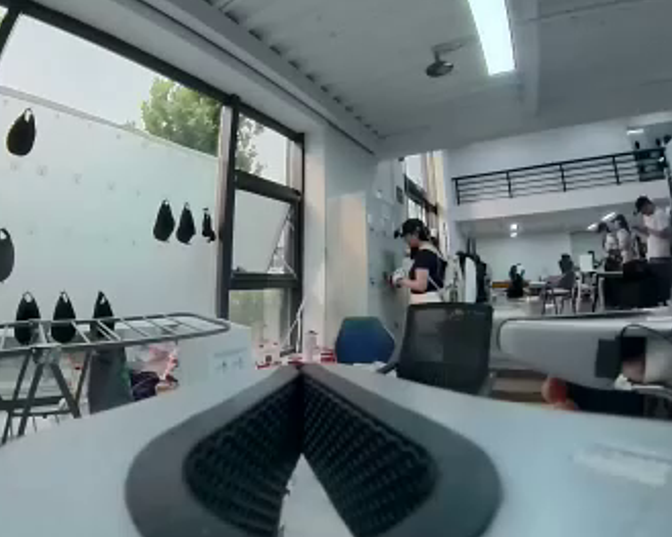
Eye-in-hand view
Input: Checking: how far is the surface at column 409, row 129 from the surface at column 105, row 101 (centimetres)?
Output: 329.5 centimetres
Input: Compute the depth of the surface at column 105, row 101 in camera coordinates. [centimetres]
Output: 136.8 centimetres
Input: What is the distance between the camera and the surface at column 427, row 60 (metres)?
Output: 2.208 metres
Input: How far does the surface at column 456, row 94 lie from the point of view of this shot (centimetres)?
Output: 274.3 centimetres
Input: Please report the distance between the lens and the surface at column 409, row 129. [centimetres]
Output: 357.2 centimetres
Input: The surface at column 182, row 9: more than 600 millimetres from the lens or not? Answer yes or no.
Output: yes
